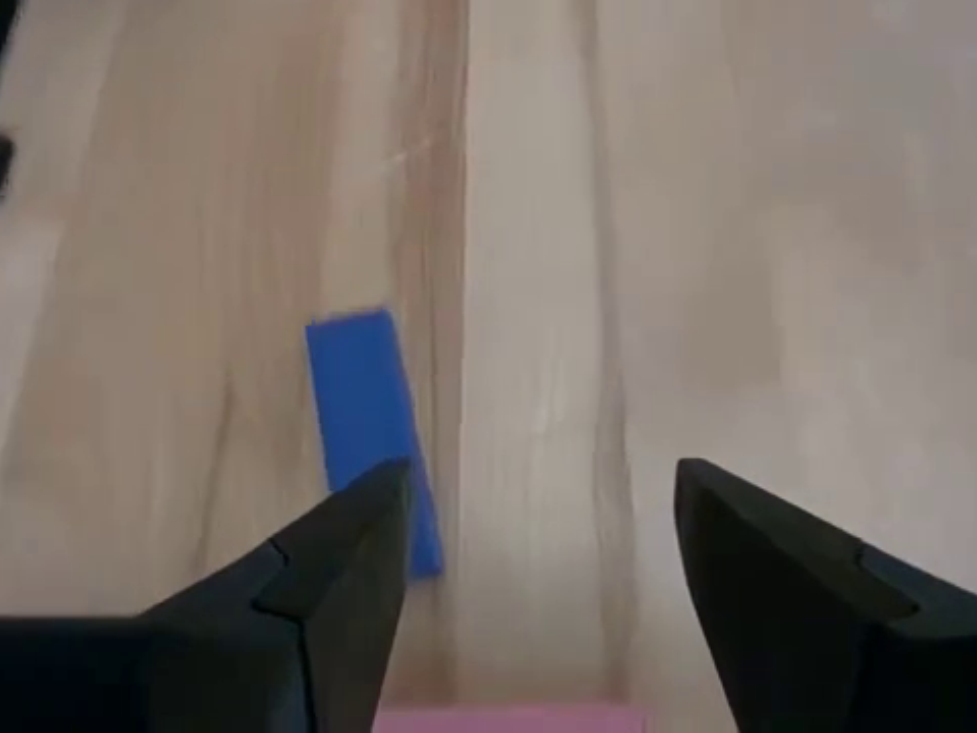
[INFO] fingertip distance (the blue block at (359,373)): 4 in
